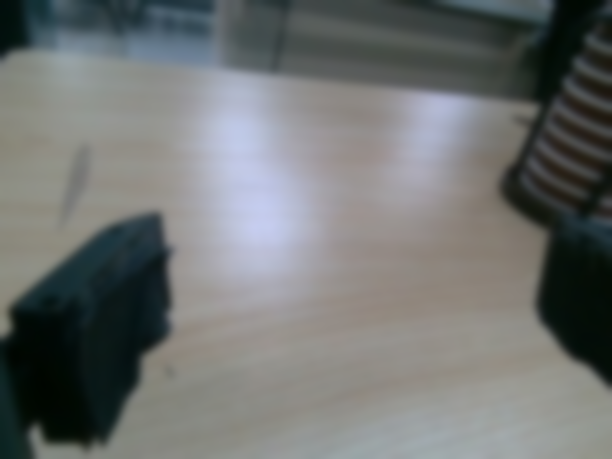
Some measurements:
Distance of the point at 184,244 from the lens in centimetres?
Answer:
21.8
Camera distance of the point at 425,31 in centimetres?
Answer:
171.7
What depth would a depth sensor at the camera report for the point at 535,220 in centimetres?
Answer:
30.6
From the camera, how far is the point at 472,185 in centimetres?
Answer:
34.0
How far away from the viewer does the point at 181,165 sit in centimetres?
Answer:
28.2
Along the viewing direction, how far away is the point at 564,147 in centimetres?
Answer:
29.1
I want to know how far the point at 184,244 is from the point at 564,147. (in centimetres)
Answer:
25.1
